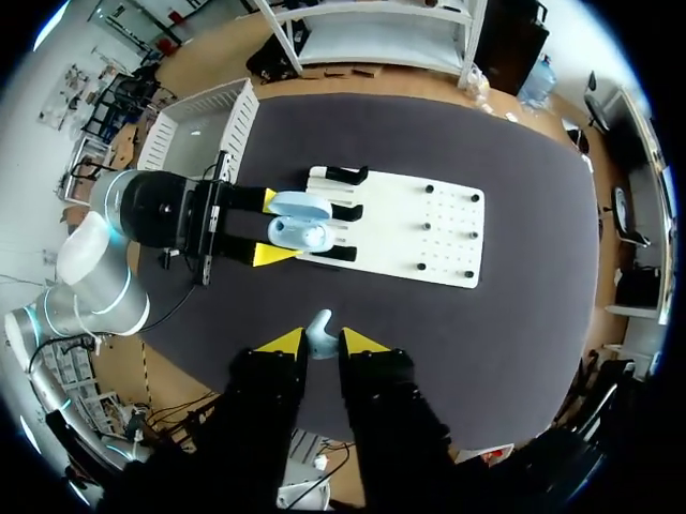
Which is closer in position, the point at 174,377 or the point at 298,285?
the point at 298,285

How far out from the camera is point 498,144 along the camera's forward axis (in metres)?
0.30

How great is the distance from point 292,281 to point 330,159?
21.9cm

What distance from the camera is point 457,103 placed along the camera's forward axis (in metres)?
1.03

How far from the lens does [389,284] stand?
33.3cm

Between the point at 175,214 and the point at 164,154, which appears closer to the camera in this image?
the point at 175,214

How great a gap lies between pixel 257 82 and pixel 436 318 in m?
1.94

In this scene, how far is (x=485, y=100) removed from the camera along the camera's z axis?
0.95m

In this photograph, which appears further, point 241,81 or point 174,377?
point 174,377

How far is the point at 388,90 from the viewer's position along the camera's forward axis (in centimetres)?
112.7

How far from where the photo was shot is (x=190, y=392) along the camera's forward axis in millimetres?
1300

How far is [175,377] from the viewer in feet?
4.42

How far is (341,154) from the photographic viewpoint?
0.37 m

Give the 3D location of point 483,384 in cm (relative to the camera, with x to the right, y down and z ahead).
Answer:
(27.1, 23.8, 27.6)

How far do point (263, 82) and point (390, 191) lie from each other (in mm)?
1712

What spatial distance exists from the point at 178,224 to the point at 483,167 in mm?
449

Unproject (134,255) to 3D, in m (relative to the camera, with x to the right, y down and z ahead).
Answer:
(-1.293, 0.036, 1.087)
